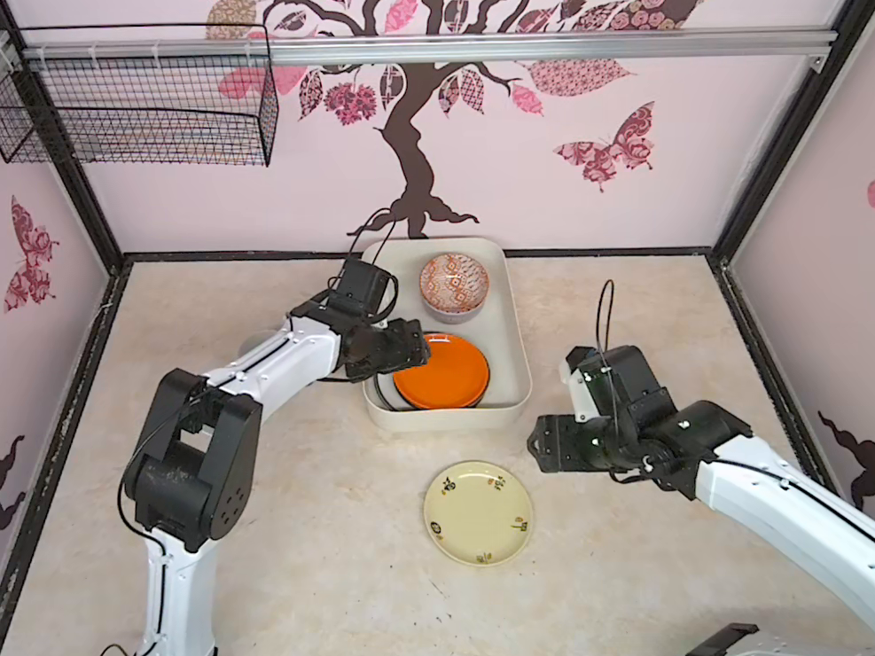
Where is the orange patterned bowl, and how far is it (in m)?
(454, 287), 1.128 m
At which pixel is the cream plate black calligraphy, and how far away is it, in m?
(477, 511), 0.904 m
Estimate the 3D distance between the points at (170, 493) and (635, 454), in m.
0.423
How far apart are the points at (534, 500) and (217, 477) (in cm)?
54.6
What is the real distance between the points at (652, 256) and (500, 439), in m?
0.517
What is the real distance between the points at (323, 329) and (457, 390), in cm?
34.6
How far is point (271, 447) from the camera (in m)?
0.984
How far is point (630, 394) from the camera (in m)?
0.636
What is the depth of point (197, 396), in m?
0.571
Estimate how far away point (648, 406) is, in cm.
64.0
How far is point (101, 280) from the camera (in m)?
1.251
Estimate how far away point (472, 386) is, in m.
0.997
